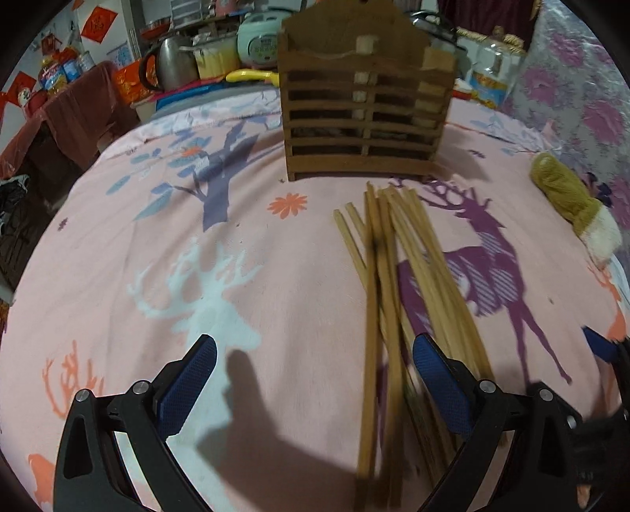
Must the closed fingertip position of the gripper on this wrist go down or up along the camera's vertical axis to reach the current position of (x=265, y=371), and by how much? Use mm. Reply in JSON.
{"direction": "down", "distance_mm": 20}

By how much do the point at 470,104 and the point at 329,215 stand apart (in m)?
0.507

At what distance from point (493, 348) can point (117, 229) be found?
32.8 centimetres

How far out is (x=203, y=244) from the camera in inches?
6.41

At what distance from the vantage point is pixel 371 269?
0.487 feet

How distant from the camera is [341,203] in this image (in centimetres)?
19.0

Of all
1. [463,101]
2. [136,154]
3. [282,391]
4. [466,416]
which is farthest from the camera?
[463,101]

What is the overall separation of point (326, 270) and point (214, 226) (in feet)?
0.303

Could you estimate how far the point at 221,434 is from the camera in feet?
0.316

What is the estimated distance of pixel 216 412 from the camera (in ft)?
0.337

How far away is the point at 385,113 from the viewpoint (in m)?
0.166

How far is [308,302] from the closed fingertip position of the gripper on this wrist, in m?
0.018

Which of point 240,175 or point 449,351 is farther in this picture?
point 240,175

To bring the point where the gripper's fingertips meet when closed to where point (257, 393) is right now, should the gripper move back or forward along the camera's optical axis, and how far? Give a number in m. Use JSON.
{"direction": "back", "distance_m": 0.020}

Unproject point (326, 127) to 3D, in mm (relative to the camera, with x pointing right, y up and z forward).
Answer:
(8, 114, 172)

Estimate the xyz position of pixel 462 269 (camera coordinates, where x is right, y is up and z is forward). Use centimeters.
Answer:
(10.7, -0.1, 15.4)

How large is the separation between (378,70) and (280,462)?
0.834 ft

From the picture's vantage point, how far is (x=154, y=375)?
11.0 centimetres

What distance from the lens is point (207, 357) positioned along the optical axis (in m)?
0.098

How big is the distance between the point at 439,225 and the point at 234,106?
359 mm

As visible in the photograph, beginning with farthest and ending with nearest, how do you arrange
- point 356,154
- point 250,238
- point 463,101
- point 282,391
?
point 463,101
point 356,154
point 250,238
point 282,391

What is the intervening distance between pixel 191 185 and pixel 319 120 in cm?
13.2

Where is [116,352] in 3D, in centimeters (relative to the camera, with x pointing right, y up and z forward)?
(-13.3, -5.6, 11.3)

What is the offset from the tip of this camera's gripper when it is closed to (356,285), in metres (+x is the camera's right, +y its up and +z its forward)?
(0.025, 0.024, 0.017)

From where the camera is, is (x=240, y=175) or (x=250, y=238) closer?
(x=250, y=238)

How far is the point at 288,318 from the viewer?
135mm

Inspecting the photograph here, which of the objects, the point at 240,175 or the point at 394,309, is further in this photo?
the point at 240,175
